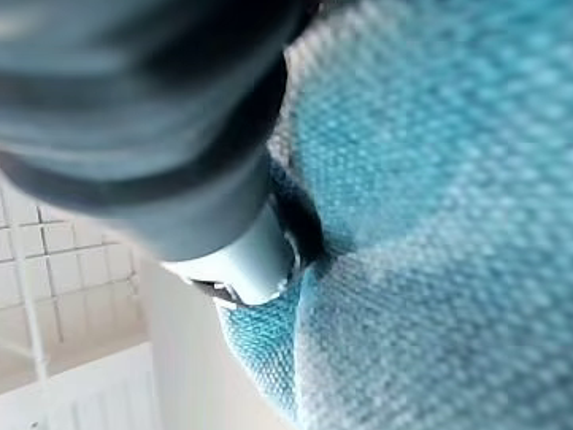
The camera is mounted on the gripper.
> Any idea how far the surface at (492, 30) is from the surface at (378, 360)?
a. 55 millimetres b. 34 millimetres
a.
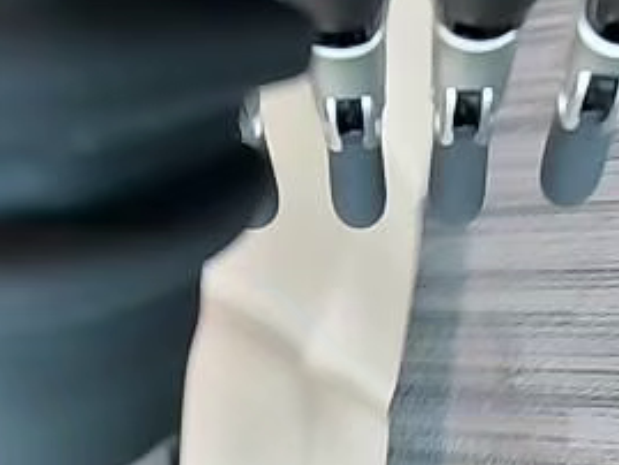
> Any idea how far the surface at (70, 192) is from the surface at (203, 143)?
12 millimetres.
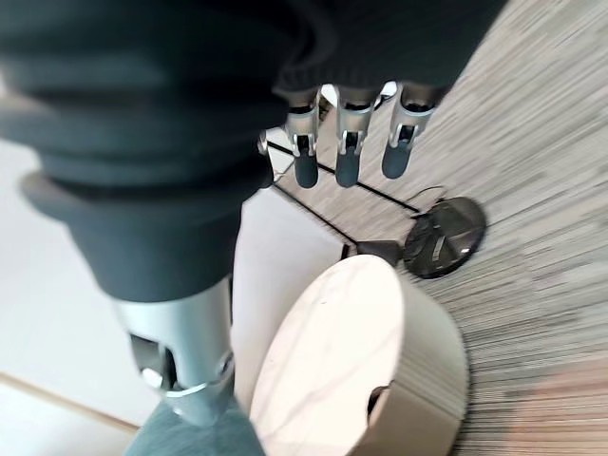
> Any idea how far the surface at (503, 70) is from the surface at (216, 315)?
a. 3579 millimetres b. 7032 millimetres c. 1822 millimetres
c.
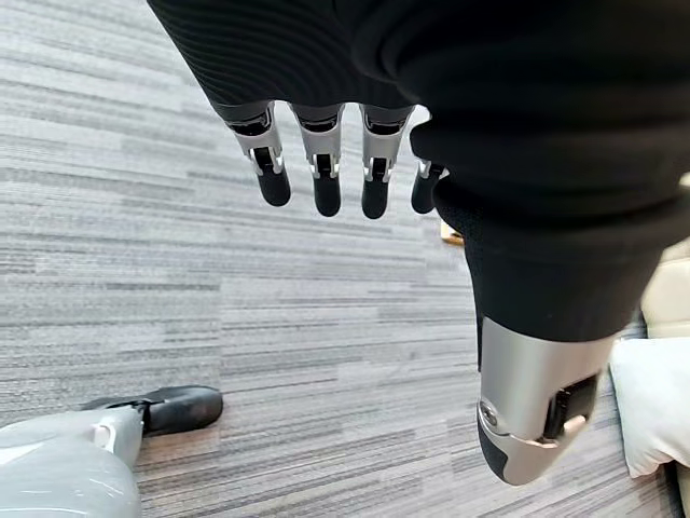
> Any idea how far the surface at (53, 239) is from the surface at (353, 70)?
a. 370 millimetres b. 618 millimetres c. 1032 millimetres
b.
